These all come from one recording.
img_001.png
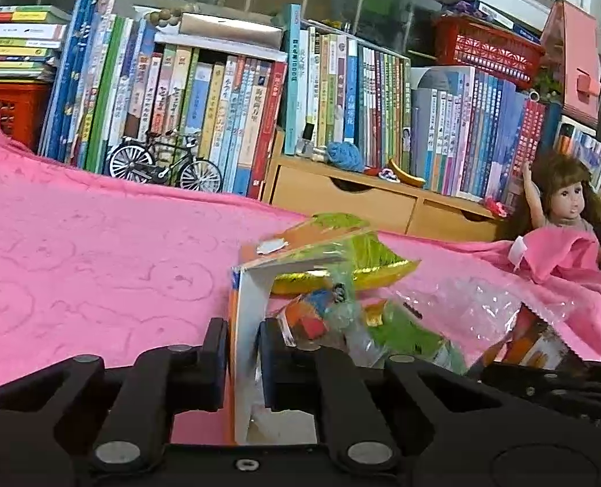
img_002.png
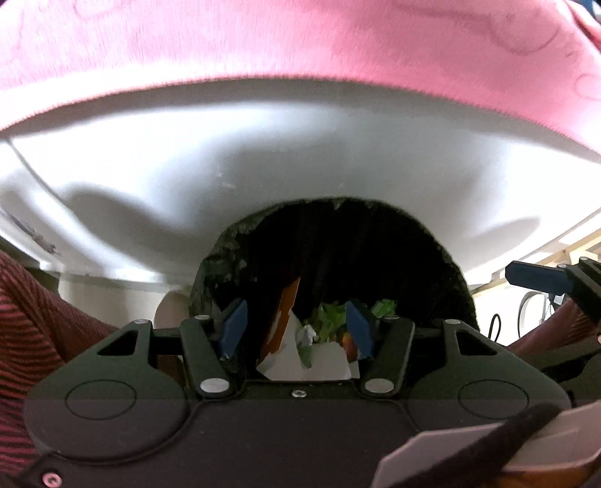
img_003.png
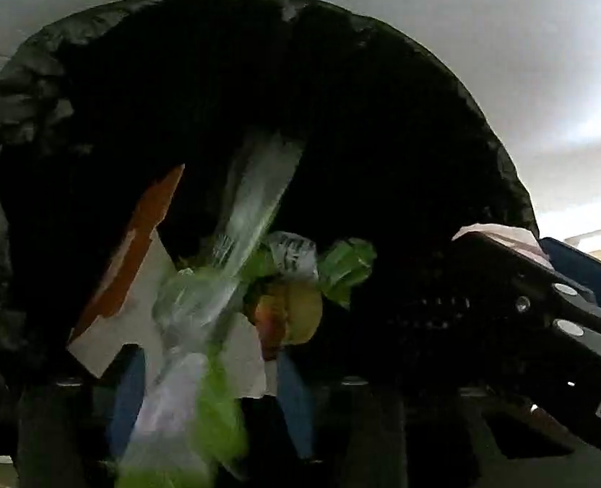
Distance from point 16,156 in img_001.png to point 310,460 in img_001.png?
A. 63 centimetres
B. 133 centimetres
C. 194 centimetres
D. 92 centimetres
A
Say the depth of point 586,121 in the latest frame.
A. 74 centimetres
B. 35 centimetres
B
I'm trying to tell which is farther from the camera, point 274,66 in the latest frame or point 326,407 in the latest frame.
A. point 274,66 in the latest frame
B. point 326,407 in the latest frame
A
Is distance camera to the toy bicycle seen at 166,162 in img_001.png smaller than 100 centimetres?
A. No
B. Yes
B
